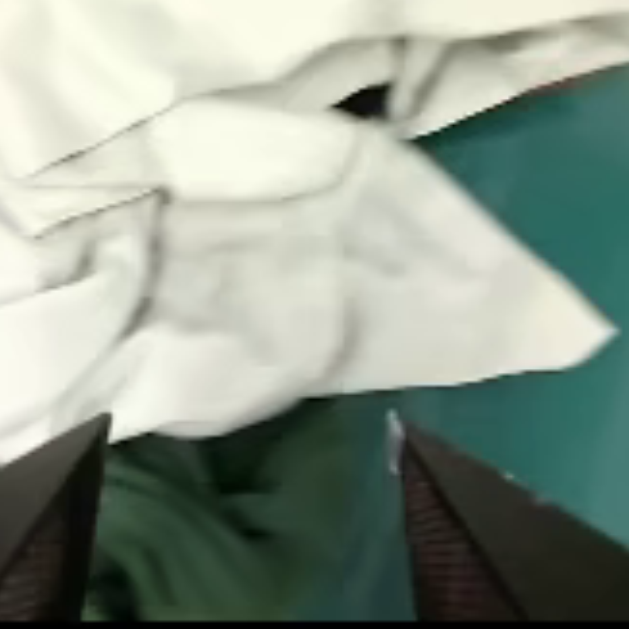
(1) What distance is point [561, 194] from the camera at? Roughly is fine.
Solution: Around 18 inches
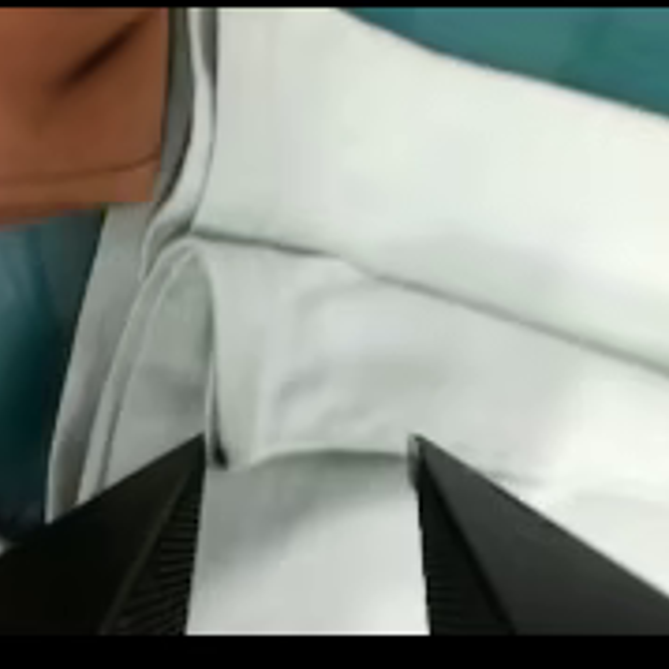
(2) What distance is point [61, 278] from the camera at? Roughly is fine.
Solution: Around 7 inches
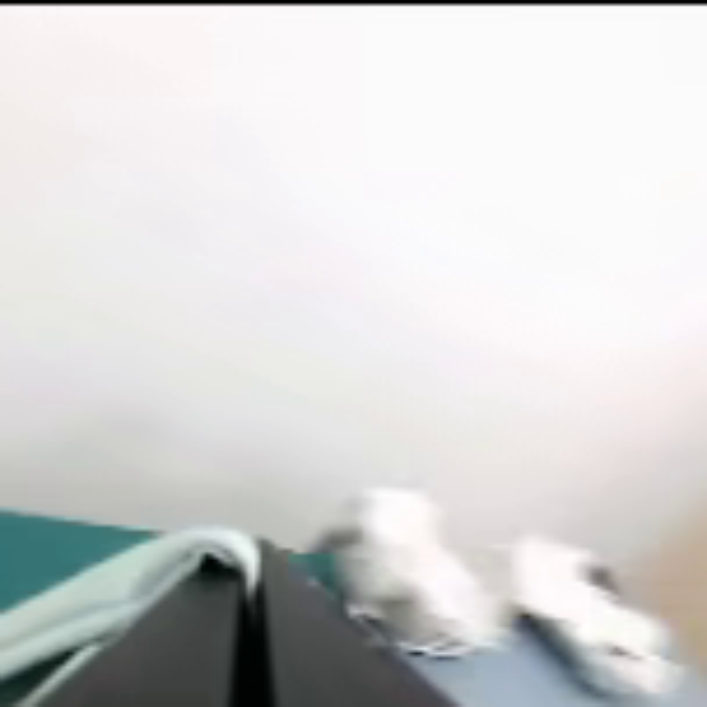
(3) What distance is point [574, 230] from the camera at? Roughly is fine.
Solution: Around 32 inches
